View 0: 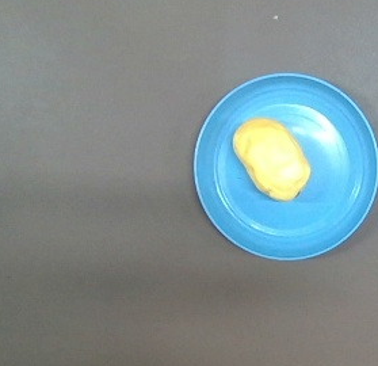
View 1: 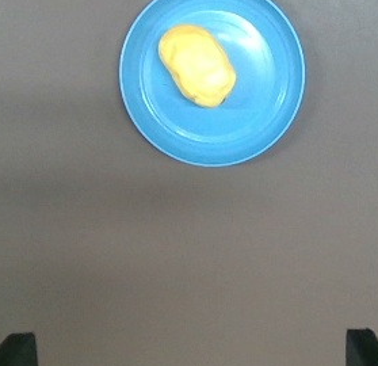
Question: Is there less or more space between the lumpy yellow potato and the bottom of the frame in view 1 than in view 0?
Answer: more

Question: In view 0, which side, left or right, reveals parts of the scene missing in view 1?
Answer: left

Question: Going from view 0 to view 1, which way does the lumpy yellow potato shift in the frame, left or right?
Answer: left

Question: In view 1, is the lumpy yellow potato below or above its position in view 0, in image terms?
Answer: above

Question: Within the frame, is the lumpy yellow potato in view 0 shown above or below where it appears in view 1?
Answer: below

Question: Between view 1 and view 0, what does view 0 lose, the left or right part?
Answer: right

